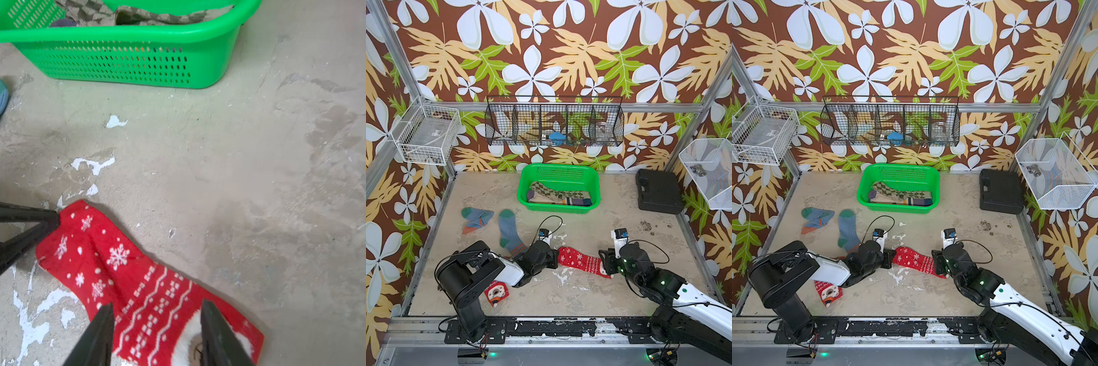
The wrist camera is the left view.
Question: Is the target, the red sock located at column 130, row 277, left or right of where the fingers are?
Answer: left

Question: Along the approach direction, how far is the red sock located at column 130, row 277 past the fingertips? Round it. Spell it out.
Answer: four inches

